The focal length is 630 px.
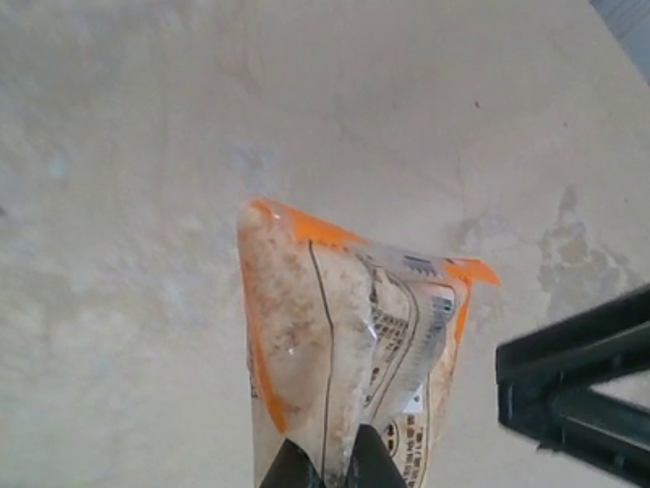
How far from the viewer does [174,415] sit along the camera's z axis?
1.088ft

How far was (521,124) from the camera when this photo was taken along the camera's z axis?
0.487 meters

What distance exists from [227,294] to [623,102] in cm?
38.5

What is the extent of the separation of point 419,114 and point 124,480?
30.6cm

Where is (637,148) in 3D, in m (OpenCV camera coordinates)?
(0.260, -0.079, 0.522)

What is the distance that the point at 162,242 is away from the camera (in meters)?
0.363

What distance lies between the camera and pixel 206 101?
404mm

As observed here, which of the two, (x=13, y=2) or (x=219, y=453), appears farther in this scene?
(x=13, y=2)

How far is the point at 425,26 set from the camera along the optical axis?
0.491 meters

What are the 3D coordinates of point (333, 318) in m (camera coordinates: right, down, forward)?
(0.001, 0.010, 0.085)

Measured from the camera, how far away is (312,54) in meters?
0.445

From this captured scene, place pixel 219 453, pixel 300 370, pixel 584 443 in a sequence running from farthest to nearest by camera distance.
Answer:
pixel 219 453, pixel 584 443, pixel 300 370

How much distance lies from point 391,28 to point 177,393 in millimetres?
310

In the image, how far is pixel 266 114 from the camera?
415mm

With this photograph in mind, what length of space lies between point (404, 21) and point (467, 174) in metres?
0.132

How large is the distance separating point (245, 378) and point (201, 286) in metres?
0.058

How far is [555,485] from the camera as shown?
1.278ft

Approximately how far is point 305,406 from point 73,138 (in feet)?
1.073

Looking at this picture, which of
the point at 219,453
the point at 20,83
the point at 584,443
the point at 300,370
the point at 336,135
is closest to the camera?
the point at 300,370

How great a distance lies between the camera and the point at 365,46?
1.520 ft

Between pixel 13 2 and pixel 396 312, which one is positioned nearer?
pixel 396 312

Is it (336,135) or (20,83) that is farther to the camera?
(336,135)

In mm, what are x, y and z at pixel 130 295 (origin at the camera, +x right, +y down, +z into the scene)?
(-106, 28, 346)
